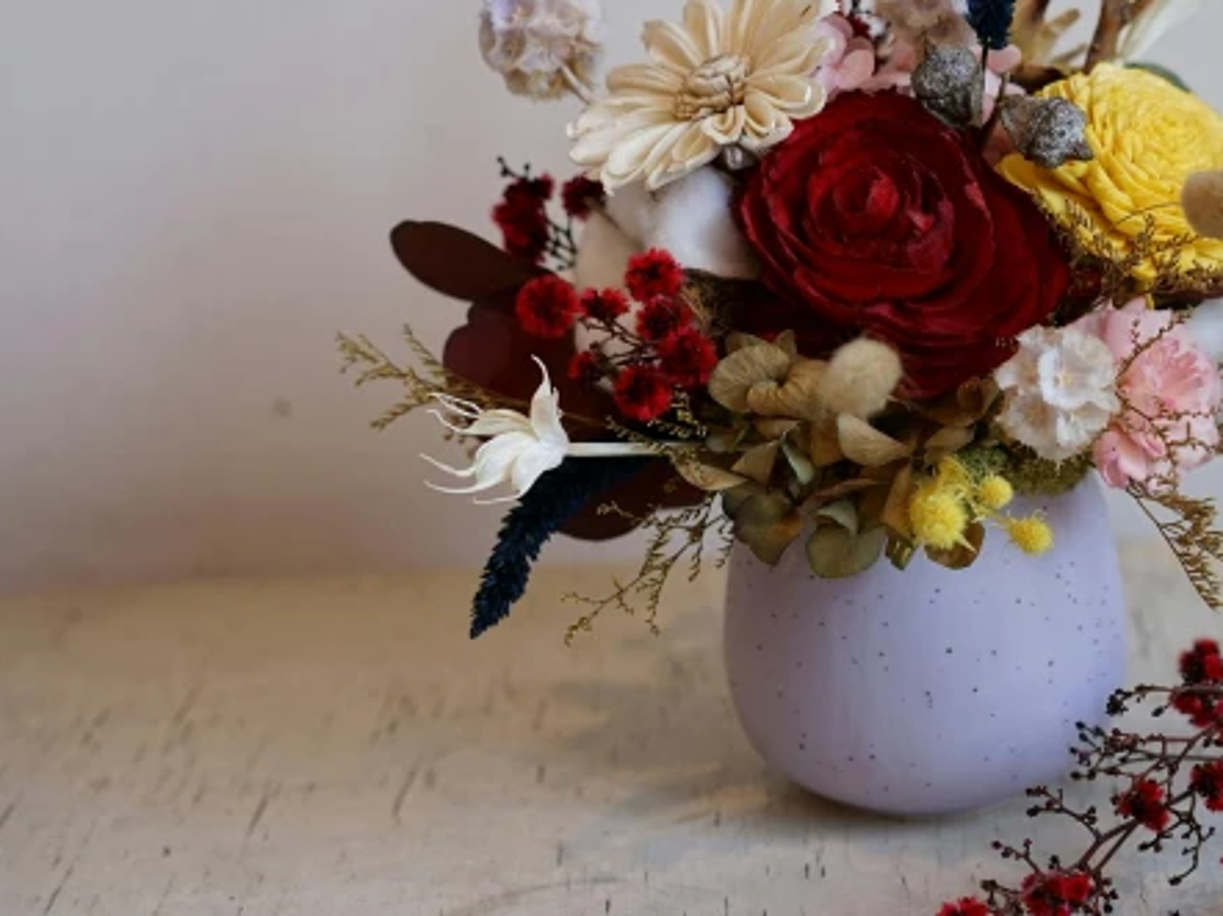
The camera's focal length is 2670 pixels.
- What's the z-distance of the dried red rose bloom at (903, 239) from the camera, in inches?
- 19.9 in
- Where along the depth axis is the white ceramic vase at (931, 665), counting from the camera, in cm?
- 54.3 cm
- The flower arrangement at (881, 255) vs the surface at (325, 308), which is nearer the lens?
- the flower arrangement at (881, 255)
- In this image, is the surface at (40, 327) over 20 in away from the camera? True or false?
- true
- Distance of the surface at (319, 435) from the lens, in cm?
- 73.0 cm
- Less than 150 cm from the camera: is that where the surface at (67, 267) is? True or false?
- true
